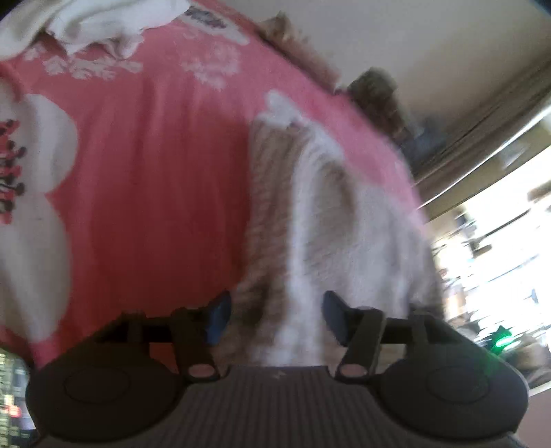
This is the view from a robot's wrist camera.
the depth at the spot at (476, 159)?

1304 millimeters or so.

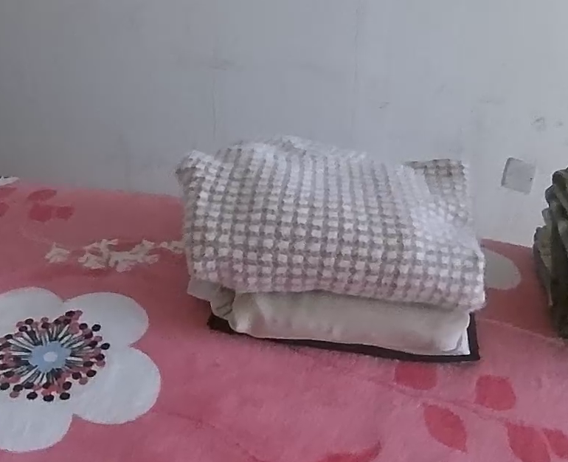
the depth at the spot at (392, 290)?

518 millimeters or so.

